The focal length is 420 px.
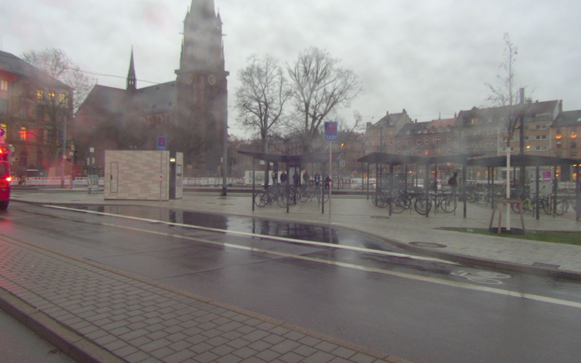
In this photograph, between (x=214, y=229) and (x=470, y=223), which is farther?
(x=470, y=223)

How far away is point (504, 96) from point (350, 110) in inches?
177

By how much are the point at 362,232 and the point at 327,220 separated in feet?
12.4

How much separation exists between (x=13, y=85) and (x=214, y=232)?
6790 cm

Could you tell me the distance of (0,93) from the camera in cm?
7383

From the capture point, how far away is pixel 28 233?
10093mm

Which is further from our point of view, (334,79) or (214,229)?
(334,79)

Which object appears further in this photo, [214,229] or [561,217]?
[561,217]

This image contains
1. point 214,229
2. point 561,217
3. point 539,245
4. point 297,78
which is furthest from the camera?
point 297,78

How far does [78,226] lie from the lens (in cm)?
1203

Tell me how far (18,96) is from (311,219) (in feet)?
273

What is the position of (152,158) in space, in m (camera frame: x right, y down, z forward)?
(-7.77, -1.24, 23.06)

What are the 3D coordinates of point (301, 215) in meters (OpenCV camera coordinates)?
(0.43, 1.31, 16.77)

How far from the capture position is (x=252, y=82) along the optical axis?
6478 cm

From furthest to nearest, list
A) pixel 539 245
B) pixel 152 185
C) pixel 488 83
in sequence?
1. pixel 152 185
2. pixel 488 83
3. pixel 539 245

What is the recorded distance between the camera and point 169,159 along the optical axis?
64.5ft

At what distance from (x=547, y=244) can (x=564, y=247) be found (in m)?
0.54

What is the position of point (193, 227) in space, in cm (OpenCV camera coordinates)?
(-294, 133, 1249)

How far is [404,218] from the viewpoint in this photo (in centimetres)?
1673

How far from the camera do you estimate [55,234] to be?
10109 mm

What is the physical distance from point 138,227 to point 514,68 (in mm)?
19401

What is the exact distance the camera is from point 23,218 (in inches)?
557

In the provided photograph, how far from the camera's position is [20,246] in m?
7.71
